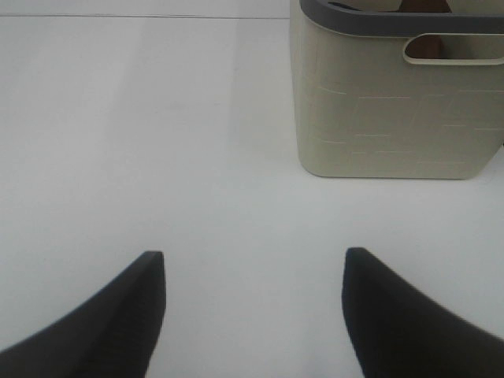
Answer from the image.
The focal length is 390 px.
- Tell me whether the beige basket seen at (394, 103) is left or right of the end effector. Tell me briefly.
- Right.
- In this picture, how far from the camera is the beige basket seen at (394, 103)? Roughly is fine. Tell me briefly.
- Maybe 36 centimetres.
